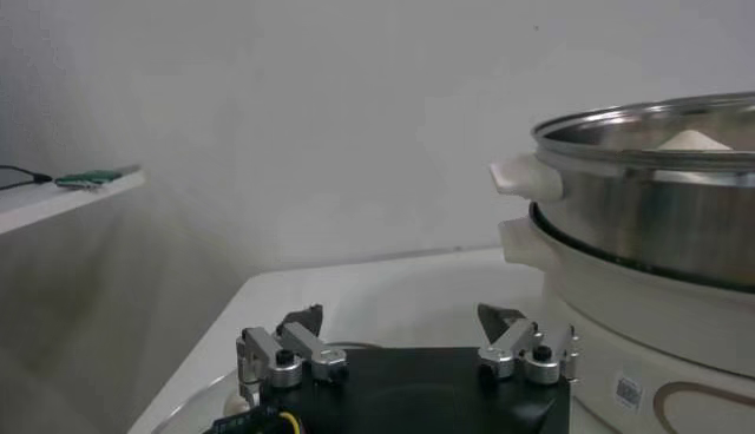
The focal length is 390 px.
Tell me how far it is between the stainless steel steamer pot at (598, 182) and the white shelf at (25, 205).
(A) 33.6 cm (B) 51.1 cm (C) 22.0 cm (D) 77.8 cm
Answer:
B
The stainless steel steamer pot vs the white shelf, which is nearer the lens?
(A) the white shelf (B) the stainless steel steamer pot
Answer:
B
